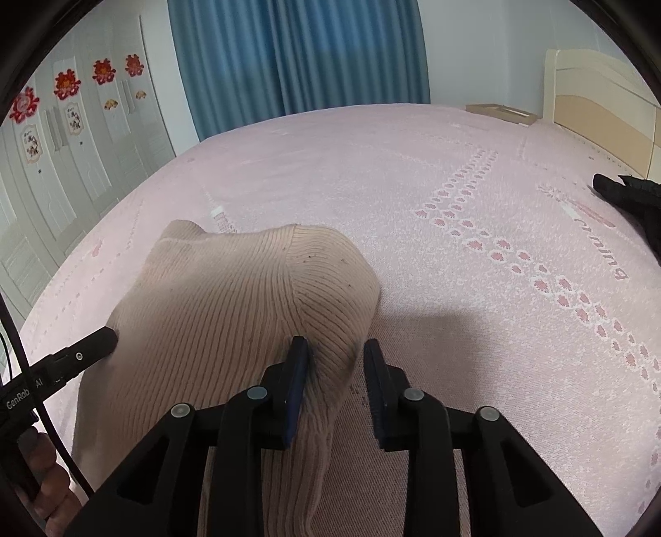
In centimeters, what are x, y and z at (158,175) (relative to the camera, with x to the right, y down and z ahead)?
(-69.1, -41.7, 76.6)

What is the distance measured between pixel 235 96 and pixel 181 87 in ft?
1.842

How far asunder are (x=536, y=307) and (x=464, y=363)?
0.292 ft

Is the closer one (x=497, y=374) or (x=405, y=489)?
(x=405, y=489)

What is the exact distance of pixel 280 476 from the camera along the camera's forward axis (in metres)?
0.081

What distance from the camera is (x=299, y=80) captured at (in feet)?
4.608

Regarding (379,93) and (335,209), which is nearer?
(335,209)

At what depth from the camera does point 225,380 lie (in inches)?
4.43

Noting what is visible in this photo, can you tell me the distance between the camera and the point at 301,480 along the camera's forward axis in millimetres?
82

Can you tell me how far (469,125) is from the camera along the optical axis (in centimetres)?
63.3

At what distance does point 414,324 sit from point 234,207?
0.317m

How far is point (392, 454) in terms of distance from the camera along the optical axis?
4.45 inches

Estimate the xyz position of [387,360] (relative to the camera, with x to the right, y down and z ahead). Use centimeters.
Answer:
(3.4, 5.0, 15.7)

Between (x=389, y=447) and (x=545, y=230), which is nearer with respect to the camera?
(x=389, y=447)

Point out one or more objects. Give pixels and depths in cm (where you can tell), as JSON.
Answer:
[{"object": "bed", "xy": [412, 172], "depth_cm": 36.2}, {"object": "dark garment", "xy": [632, 206]}, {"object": "beige ribbed sweater", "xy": [215, 297], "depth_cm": 14.6}]

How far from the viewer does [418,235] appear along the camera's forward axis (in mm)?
246

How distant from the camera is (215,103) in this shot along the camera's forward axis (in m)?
1.506

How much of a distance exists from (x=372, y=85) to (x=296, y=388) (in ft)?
6.655
